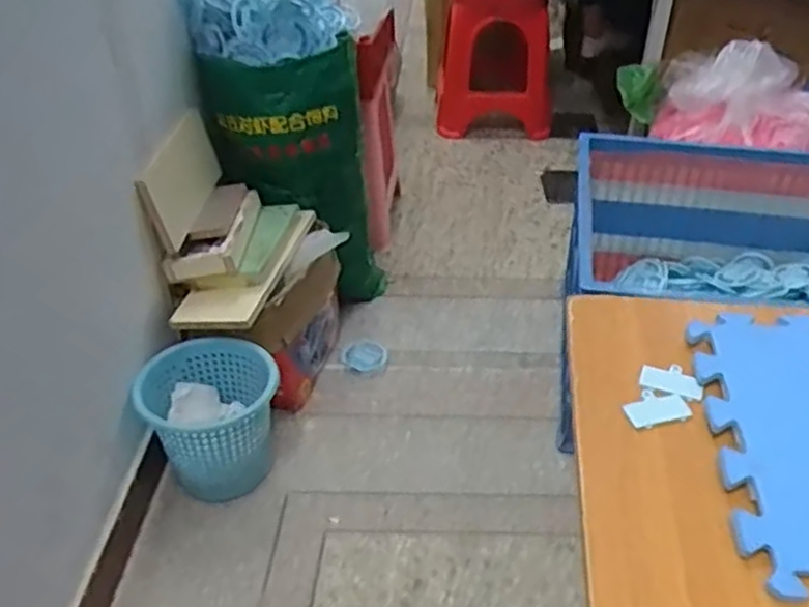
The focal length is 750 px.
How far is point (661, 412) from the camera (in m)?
0.61
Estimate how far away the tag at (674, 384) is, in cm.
63.3
